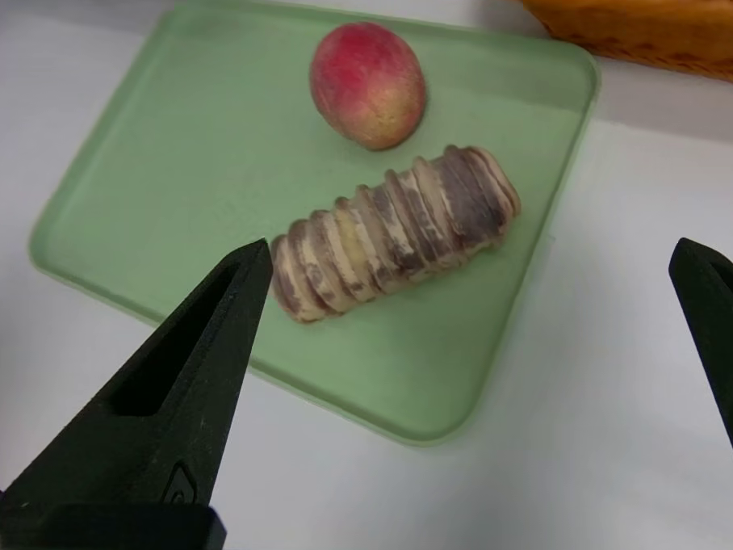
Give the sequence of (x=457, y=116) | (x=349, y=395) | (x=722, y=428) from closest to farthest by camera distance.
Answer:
(x=722, y=428), (x=349, y=395), (x=457, y=116)

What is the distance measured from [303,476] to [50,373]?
217 millimetres

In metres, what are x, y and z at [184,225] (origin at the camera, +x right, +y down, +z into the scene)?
(-0.132, -0.036, 0.400)

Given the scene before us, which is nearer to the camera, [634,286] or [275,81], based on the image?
[634,286]

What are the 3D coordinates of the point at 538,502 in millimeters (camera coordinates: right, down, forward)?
(87, 116, 256)

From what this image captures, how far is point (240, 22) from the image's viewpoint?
0.45 meters

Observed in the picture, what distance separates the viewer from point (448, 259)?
29.1 centimetres

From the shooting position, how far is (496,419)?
27.7cm

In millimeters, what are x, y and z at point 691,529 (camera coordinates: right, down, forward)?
(152, 120, 228)

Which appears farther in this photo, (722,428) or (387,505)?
(387,505)

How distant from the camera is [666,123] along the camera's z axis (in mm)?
297

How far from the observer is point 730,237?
26.3cm

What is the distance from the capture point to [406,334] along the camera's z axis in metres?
0.31

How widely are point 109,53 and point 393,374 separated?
0.41 meters

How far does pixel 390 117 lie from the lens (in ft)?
1.04

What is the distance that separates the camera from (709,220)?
27.0 cm

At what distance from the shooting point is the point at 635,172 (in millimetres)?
294

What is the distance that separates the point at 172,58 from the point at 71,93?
0.11 m

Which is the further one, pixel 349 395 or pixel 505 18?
pixel 505 18

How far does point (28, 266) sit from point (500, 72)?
1.290 ft

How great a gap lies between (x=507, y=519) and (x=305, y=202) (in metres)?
0.23

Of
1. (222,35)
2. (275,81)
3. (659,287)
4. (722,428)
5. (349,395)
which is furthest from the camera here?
(222,35)

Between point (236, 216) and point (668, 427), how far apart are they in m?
0.30
